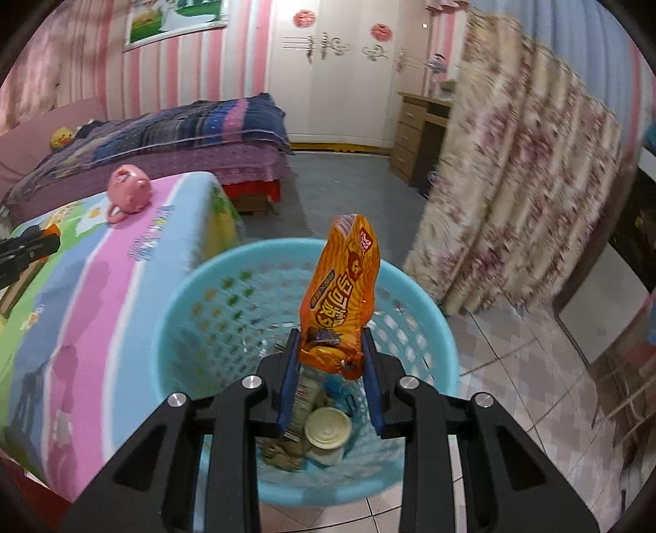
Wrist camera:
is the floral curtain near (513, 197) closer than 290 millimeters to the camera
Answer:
no
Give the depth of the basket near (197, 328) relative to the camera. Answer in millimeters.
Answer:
~220 millimeters
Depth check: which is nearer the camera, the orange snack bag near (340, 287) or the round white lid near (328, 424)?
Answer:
the orange snack bag
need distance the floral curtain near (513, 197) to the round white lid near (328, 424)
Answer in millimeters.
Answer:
~664 millimeters
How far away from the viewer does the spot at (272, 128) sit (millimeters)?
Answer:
~963 millimeters
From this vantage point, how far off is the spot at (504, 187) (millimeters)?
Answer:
~512 millimeters
